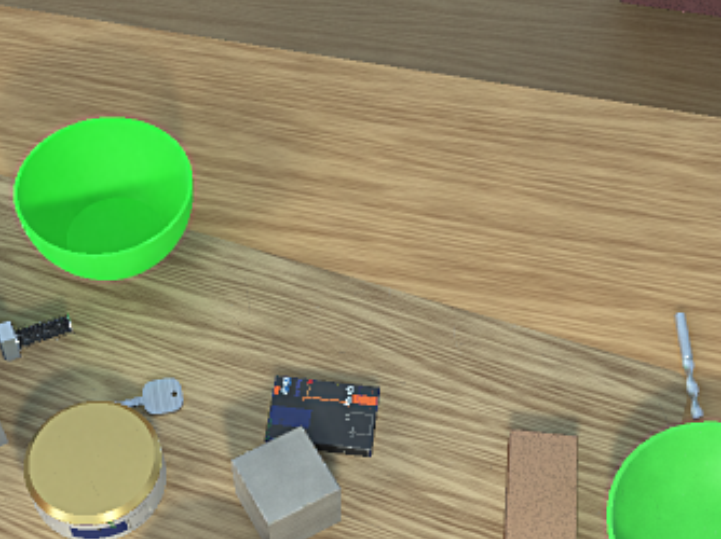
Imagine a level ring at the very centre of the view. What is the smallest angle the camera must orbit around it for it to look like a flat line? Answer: About 55 deg.
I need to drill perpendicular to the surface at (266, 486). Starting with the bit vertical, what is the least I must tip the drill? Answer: About 0 deg.
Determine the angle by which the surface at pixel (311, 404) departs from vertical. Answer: About 90 deg.
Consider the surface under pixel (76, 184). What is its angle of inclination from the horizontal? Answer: About 57 deg.
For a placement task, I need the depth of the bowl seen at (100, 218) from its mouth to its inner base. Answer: About 57 millimetres.
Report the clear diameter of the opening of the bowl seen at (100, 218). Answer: About 115 millimetres.
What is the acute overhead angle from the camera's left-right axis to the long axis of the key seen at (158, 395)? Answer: About 13 deg.
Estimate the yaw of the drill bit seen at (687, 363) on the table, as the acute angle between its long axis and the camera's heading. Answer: About 2 deg.
